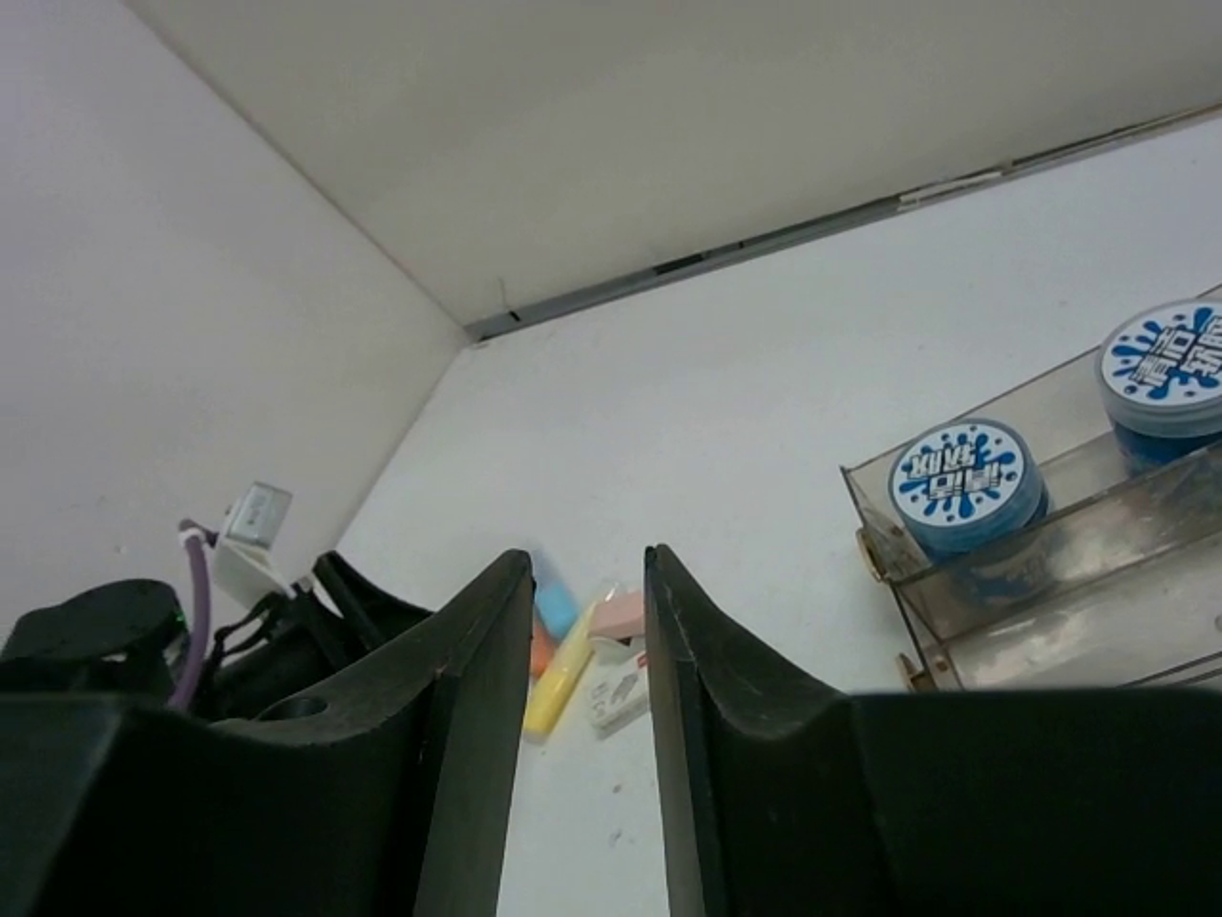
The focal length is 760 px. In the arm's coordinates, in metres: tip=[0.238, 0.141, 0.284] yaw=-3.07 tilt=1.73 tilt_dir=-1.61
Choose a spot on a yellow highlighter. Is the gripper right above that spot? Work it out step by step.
Yellow highlighter: pixel (554, 688)
Spot straight below the gripper: below the picture
Gap right in the picture ≈ -0.217 m
Gap up in the picture ≈ 0.191 m
Picture right, in the arm's axes = (cos(yaw), sin(yaw)) = (cos(-3.07), sin(-3.07)) = (-0.997, -0.072)
Picture up, in the arm's axes = (-sin(yaw), cos(yaw)) = (0.072, -0.997)
Move = gap right * picture right + gap up * picture up = -0.217 * (-0.997, -0.072) + 0.191 * (0.072, -0.997) = (0.230, -0.175) m
Goal = tip + move = (0.238, 0.141) + (0.230, -0.175) = (0.468, -0.034) m
Distance to move = sqrt(0.230^2 + (-0.175)^2) = 0.289 m
Lined up (within 0.02 m)? 0.289 >= 0.02, so no
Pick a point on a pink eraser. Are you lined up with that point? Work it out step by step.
Pink eraser: pixel (621, 616)
Spot straight below the gripper: below the picture
Gap right in the picture ≈ -0.147 m
Gap up in the picture ≈ 0.204 m
Picture right, in the arm's axes = (cos(yaw), sin(yaw)) = (cos(-3.07), sin(-3.07)) = (-0.997, -0.072)
Picture up, in the arm's axes = (-sin(yaw), cos(yaw)) = (0.072, -0.997)
Move = gap right * picture right + gap up * picture up = -0.147 * (-0.997, -0.072) + 0.204 * (0.072, -0.997) = (0.161, -0.193) m
Goal = tip + move = (0.238, 0.141) + (0.161, -0.193) = (0.399, -0.052) m
Distance to move = sqrt(0.161^2 + (-0.193)^2) = 0.251 m
Lined up (within 0.02 m)? 0.251 >= 0.02, so no
